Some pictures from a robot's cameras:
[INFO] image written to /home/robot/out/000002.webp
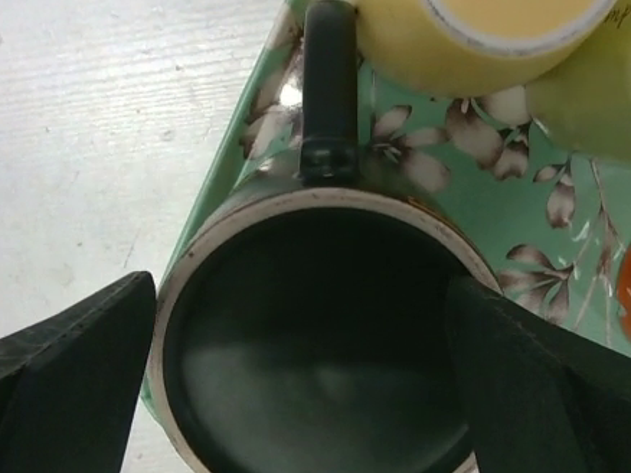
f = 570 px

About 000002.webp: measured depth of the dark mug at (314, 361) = 15.8cm
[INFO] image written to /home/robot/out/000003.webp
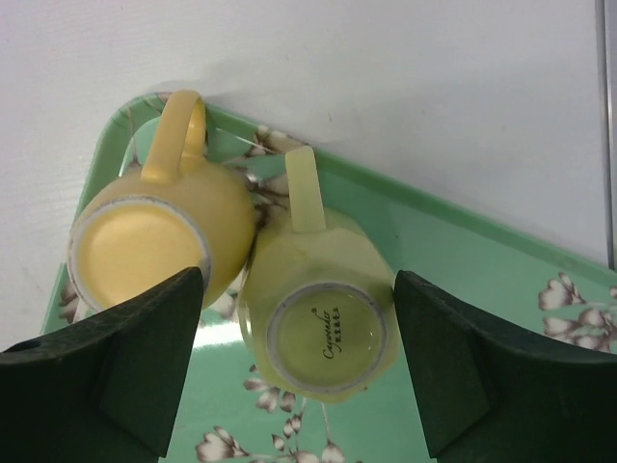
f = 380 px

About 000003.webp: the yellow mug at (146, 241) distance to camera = 15.3cm
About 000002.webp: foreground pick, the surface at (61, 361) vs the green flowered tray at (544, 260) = the surface at (61, 361)
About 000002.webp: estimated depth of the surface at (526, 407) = 9.6cm
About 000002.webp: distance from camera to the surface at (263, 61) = 23.1cm
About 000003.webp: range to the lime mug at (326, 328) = 14.6cm
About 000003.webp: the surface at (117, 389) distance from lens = 8.1cm
